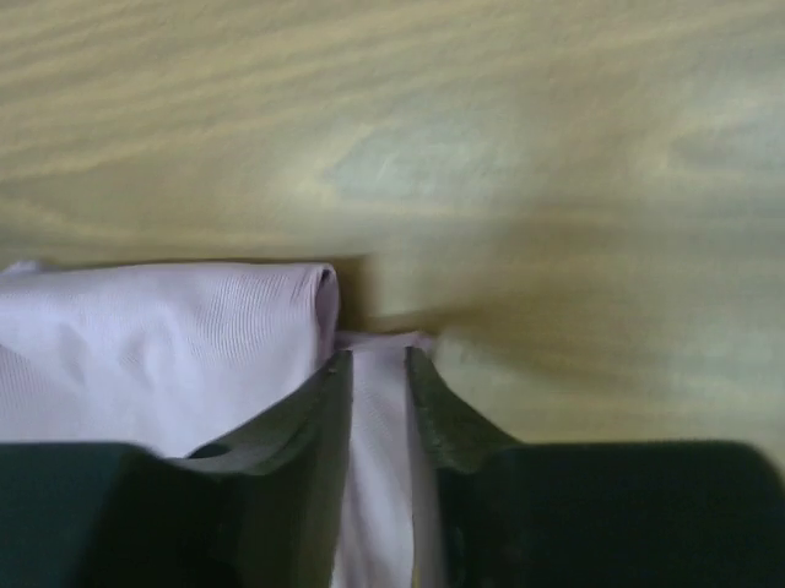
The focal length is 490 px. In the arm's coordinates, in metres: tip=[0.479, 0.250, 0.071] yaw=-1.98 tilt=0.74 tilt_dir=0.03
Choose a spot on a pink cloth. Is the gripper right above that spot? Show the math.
Pink cloth: pixel (160, 358)
Where the gripper would land: (406, 336)
Gap right in the image ≈ -0.095 m
Gap up in the image ≈ -0.013 m
Image right, in the arm's axes = (cos(yaw), sin(yaw)) = (cos(-1.98), sin(-1.98)) = (-0.398, -0.917)
Image up, in the arm's axes = (-sin(yaw), cos(yaw)) = (0.917, -0.398)
Move = gap right · image right + gap up · image up = -0.095 · (-0.398, -0.917) + (-0.013) · (0.917, -0.398) = (0.026, 0.092) m
Target = tip + move = (0.479, 0.250) + (0.026, 0.092) = (0.505, 0.342) m
Length of the move = √(0.026² + 0.092²) = 0.096 m
Lined up (within 0.02 m)? 0.096 ≥ 0.02, so no
